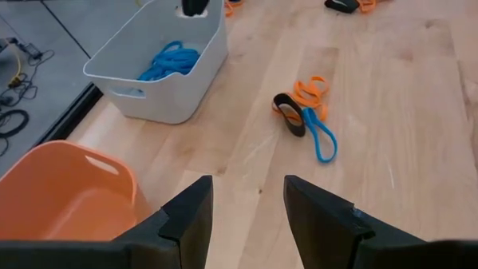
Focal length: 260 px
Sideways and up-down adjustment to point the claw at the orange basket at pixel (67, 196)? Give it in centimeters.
left by 19 centimetres and down by 10 centimetres
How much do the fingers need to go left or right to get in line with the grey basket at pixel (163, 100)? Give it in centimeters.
left by 8 centimetres
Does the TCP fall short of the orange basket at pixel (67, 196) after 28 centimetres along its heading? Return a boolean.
false
